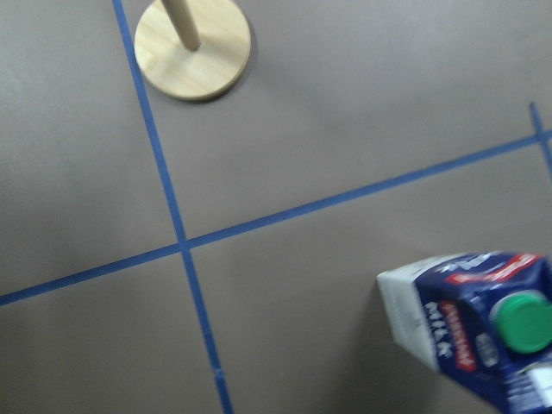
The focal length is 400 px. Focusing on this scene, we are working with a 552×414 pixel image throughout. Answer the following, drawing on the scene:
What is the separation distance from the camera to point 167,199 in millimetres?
428

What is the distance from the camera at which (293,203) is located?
0.427 metres

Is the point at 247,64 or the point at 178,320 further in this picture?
the point at 247,64

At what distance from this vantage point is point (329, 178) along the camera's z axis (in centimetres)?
42.9

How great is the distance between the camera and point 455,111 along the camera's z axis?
434 mm

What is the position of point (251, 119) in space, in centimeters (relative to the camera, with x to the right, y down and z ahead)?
(-2.7, -9.8, 43.6)

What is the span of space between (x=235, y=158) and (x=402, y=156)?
0.179 meters

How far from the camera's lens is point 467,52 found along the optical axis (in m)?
0.440

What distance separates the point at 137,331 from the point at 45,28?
1.155 ft

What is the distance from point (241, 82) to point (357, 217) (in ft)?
0.637

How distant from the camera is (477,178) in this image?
427 mm

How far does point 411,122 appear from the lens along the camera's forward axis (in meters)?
0.434

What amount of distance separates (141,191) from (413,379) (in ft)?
1.124

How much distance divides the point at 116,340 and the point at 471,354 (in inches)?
13.09

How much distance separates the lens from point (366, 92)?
437 millimetres

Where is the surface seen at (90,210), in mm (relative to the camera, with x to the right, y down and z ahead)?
(-198, 2, 428)

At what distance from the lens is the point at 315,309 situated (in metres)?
0.415

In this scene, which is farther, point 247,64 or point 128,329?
point 247,64

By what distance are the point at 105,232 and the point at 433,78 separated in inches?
15.36

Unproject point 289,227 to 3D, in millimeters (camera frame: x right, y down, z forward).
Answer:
(14, 19, 424)
